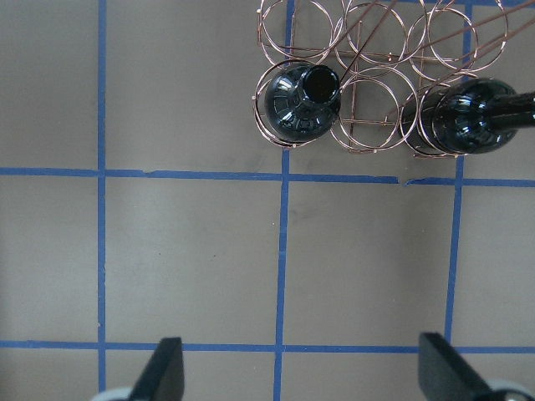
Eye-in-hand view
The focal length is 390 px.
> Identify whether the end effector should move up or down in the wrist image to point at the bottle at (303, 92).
up
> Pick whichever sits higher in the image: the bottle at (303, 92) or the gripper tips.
the bottle at (303, 92)
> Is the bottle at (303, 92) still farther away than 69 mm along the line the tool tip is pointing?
yes
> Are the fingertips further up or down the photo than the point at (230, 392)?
up
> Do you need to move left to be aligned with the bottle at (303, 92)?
no
